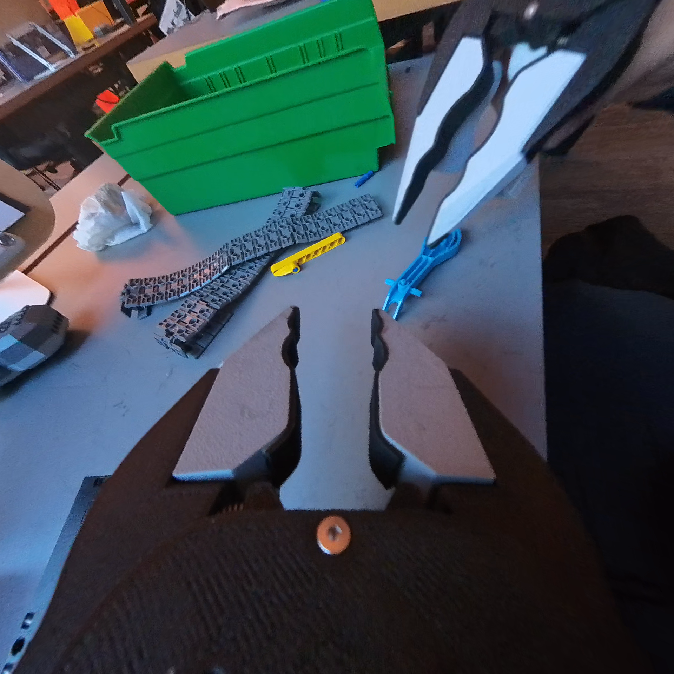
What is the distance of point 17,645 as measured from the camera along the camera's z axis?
12.7 centimetres

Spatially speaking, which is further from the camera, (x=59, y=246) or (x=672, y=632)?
(x=59, y=246)

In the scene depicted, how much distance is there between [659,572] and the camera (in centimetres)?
17.7

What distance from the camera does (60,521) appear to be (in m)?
0.181

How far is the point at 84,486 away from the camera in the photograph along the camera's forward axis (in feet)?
0.532

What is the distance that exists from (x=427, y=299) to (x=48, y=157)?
252.9cm

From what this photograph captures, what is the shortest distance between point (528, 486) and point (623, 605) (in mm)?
232

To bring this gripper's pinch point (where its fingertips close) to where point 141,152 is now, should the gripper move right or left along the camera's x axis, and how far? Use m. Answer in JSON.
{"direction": "left", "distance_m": 0.200}

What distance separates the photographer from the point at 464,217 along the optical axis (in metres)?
0.175

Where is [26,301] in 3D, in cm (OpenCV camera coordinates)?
(-36.2, -4.2, 32.9)

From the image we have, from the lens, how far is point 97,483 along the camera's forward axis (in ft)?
0.534

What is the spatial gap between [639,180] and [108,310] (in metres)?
1.662

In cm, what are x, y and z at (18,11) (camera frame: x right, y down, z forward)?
(-136.5, -139.4, 121.2)

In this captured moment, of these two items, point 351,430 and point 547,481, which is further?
point 351,430

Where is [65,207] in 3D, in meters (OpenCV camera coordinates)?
(-0.453, -0.215, 0.472)

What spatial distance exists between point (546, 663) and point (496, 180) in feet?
0.614

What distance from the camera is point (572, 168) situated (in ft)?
3.828

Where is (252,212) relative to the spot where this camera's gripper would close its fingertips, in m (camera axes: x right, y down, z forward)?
(-0.097, -0.127, 0.171)

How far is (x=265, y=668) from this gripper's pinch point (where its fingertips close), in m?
0.129

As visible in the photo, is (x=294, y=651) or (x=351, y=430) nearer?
(x=294, y=651)

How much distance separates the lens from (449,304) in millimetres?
197

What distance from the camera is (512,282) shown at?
0.634 ft

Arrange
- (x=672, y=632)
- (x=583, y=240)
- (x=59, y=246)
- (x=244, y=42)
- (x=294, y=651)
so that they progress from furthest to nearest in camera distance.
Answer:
(x=583, y=240), (x=59, y=246), (x=244, y=42), (x=672, y=632), (x=294, y=651)

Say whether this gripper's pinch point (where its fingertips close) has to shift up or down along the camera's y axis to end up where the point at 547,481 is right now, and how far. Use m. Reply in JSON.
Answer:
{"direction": "down", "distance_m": 0.047}

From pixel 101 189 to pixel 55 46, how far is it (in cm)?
187.4

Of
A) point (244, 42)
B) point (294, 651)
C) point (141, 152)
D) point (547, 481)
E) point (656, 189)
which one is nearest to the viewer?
point (294, 651)

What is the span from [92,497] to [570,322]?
380mm
